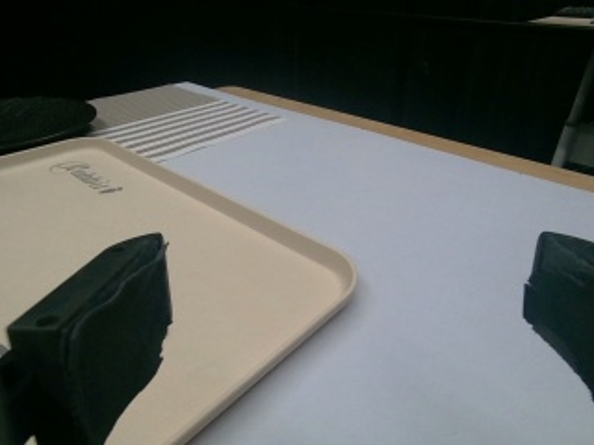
From the lens, the spot at column 542, row 275 is about 8.6 cm away.
The range from the camera to the spot at column 377, row 89 is 137.1 cm.
Going straight from the spot at column 180, row 247 to the spot at column 498, row 394 covers 21.7 cm.
The distance from the spot at column 368, row 154 to the spot at column 377, row 89 is 101.2 cm.
The z-distance from the camera to the spot at column 388, row 373 is 20.3 cm.
